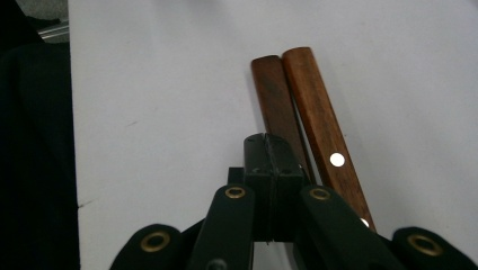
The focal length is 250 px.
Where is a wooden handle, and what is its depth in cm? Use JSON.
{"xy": [339, 177], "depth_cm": 10.1}
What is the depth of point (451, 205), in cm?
10.4
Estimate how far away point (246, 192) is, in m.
0.066
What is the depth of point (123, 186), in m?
0.116
